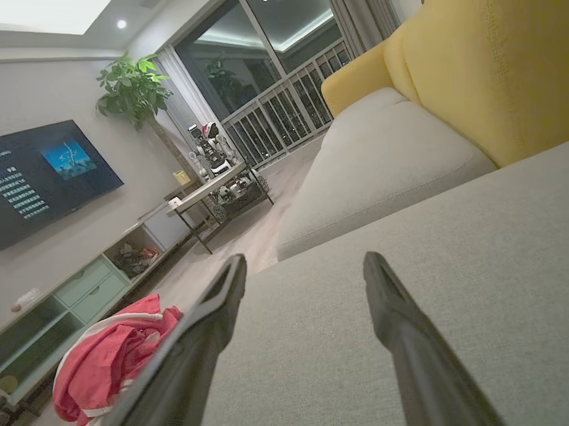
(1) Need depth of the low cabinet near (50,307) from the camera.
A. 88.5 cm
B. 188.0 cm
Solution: B. 188.0 cm
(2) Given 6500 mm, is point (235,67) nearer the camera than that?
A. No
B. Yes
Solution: B. Yes
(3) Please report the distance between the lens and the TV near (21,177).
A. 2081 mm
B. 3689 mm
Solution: A. 2081 mm
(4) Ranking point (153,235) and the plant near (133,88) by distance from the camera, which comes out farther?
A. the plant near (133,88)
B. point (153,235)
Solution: A. the plant near (133,88)
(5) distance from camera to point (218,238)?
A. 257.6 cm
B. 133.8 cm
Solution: A. 257.6 cm
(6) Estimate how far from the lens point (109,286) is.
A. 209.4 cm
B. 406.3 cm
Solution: A. 209.4 cm
